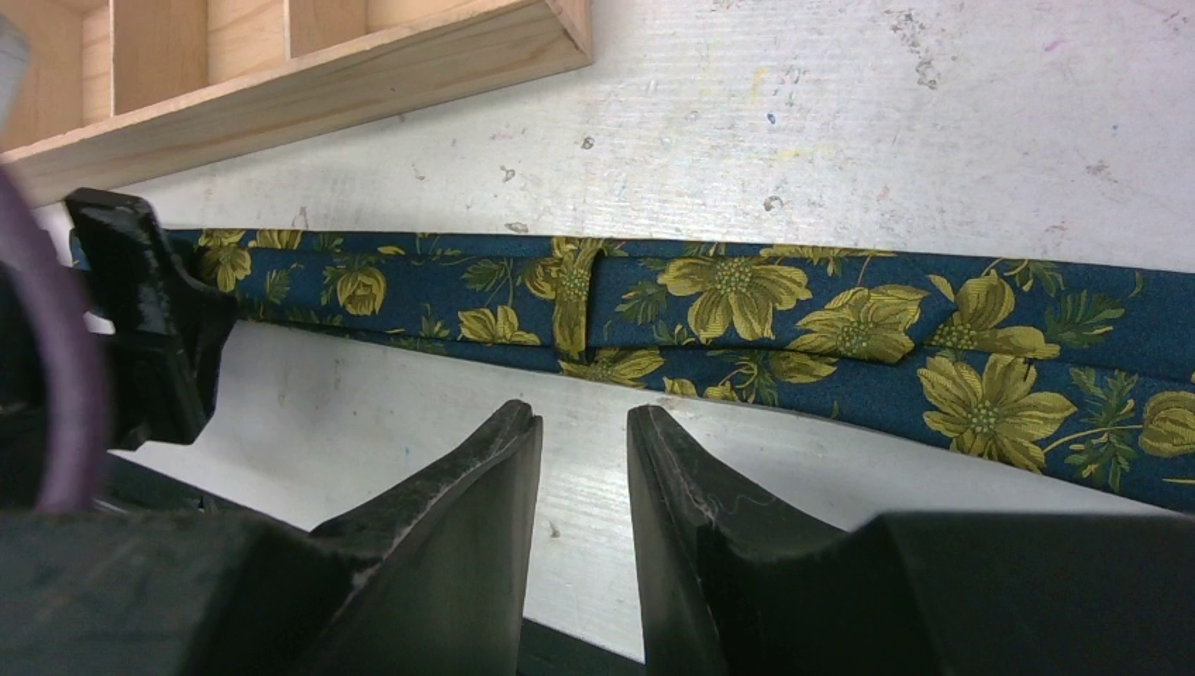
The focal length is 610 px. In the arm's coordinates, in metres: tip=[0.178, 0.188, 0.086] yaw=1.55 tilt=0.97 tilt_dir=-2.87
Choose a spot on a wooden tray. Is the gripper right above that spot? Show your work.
Wooden tray: at (200, 66)
Going straight down, the gripper lands at: (671, 394)
Offset right in the picture ≈ -0.256 m
Offset up in the picture ≈ 0.169 m
Picture right, in the arm's axes = (cos(yaw), sin(yaw)) = (cos(1.55), sin(1.55)) = (0.021, 1.000)
Picture up, in the arm's axes = (-sin(yaw), cos(yaw)) = (-1.000, 0.021)
Move = offset right × picture right + offset up × picture up = -0.256 × (0.021, 1.000) + 0.169 × (-1.000, 0.021) = (-0.174, -0.252) m
New position = tip + move = (0.178, 0.188) + (-0.174, -0.252) = (0.004, -0.064) m
Distance to move = √((-0.174)² + (-0.252)²) = 0.306 m
Lined up (within 0.02 m)? 0.306 ≥ 0.02, so no
